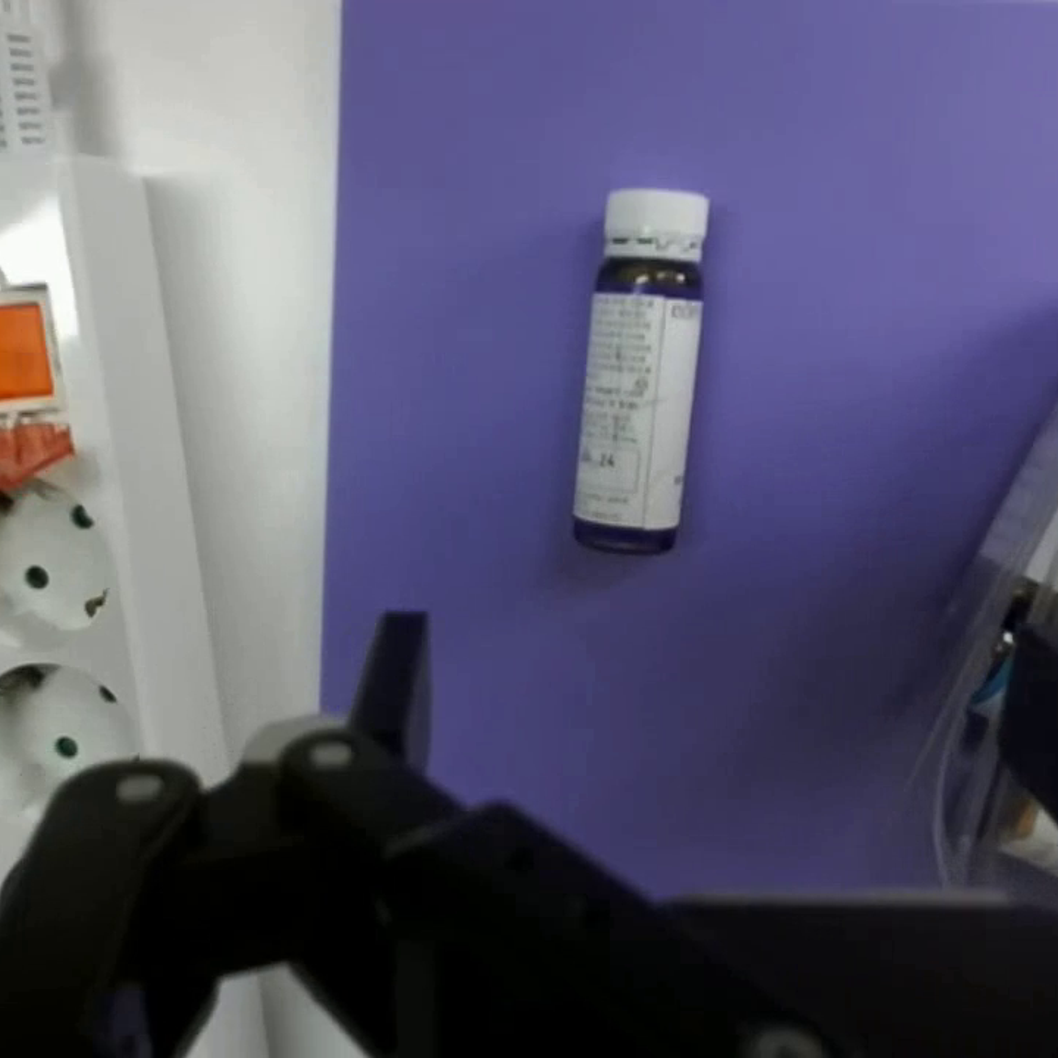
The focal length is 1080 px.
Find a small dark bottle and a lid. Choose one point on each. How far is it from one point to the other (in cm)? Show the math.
Small dark bottle: at (650, 288), depth ≈ 22.4 cm
Lid: at (656, 218), depth ≈ 22.2 cm
Gap in the image plane ≈ 1.4 cm
Depth gap = 22.4 - 22.2 = 0.2 cm
Distance = √(gap in the image plane² + depth gap²) = √(1.4² + 0.2²) = 1.4 cm
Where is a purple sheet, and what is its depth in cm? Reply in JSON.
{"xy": [949, 156], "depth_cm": 23.7}
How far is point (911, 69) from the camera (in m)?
0.23
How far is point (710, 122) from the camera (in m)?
0.24
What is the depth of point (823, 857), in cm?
26.9
